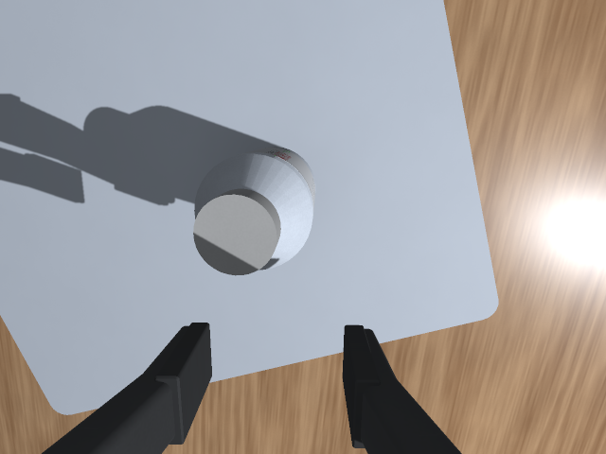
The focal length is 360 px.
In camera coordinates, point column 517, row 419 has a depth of 27.3 cm.
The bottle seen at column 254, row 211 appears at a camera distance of 12.4 cm.
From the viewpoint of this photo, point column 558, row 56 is 20.8 cm away.
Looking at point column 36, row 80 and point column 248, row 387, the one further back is point column 248, row 387.
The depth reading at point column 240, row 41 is 21.4 cm.
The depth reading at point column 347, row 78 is 21.7 cm.
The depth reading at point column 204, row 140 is 23.0 cm.
